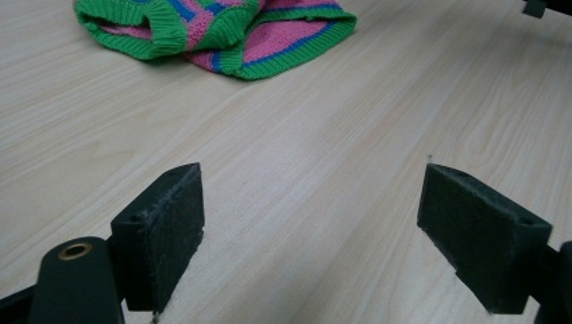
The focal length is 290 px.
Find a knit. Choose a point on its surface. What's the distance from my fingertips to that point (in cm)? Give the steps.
Where the fingertips would meet: pixel (310, 181), depth ≈ 11.4 cm
Knit: pixel (247, 38), depth ≈ 25.6 cm
Forward = object depth - fingertip depth = 25.6 - 11.4 = 14.2 cm
Right of the fingertips ≈ -4.3 cm
Down from the fingertips ≈ -11.6 cm
Straight-line distance = √(forward² + right² + down²) = √(14.2² + (-4.3)² + (-11.6)²) = 18.8 cm
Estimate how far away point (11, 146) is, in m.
0.174
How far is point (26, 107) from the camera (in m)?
0.192
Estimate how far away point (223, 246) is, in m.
0.148
